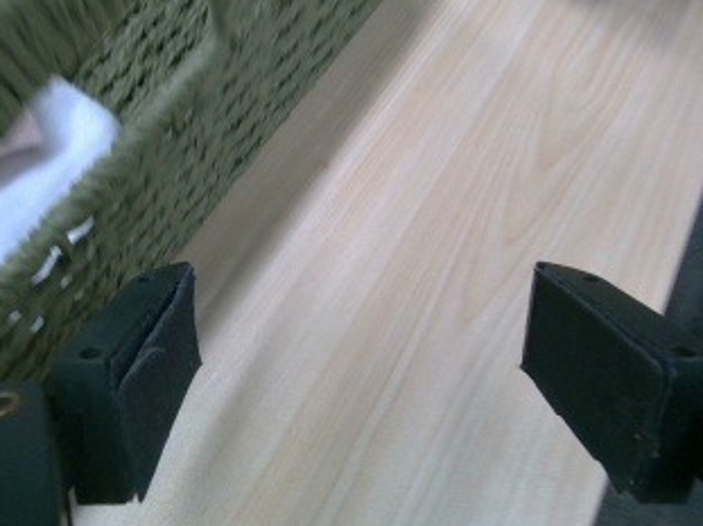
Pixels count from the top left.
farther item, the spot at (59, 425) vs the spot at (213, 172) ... spot at (213, 172)
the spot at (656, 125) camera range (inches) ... 9.6
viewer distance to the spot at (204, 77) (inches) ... 4.6
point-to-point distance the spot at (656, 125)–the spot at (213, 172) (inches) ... 8.3
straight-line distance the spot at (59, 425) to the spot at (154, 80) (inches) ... 6.2
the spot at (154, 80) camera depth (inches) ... 7.3
